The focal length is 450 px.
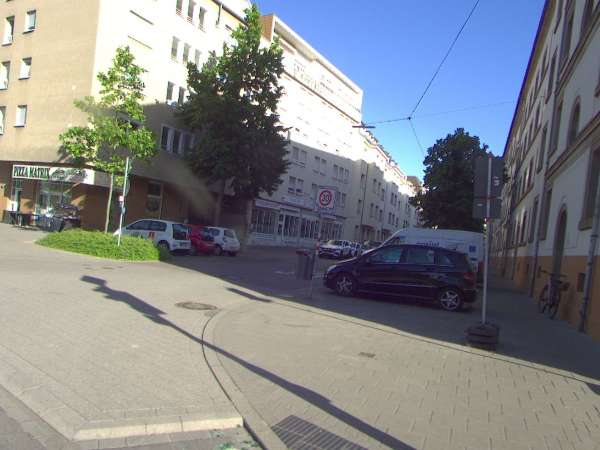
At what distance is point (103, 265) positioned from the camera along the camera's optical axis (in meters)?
13.5

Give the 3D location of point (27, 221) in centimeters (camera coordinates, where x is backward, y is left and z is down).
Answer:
(-2775, 1684, -22)

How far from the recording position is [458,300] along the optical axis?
38.7 feet

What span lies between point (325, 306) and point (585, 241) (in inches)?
246

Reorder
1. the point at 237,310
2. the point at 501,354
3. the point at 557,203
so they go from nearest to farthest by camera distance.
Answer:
the point at 501,354, the point at 237,310, the point at 557,203

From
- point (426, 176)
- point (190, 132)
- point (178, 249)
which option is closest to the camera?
point (178, 249)

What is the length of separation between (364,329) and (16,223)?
88.1 feet

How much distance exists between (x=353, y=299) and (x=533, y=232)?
13266mm

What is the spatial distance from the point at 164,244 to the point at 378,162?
46.0 m

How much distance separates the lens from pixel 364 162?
57136 mm

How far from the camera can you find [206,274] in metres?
13.9

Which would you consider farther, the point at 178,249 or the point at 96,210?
the point at 96,210

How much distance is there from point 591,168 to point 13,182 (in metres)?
32.3

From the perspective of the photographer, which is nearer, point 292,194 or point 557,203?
point 557,203

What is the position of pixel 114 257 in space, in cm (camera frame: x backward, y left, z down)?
(-1530, 632, 108)

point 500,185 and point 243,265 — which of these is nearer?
point 500,185

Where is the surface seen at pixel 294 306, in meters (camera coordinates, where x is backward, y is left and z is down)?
(-9.60, 0.12, 1.69)

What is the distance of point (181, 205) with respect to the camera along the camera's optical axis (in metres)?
32.1

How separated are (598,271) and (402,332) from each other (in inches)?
183

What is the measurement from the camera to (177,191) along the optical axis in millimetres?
31716

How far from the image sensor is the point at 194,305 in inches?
341

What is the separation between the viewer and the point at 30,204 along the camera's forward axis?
93.2 ft

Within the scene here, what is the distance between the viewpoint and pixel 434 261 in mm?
11727
